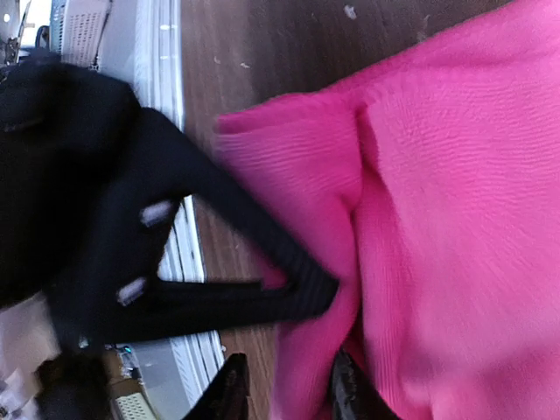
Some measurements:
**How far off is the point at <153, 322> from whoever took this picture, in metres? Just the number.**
0.068

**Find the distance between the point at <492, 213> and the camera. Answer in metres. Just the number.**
0.078

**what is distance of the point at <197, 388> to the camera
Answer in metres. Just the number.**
0.281

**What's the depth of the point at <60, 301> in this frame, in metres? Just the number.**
0.062

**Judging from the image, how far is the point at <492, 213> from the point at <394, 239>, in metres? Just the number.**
0.037

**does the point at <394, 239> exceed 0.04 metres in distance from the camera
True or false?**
true

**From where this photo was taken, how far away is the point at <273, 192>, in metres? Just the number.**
0.088

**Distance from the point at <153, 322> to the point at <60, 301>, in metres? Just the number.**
0.028

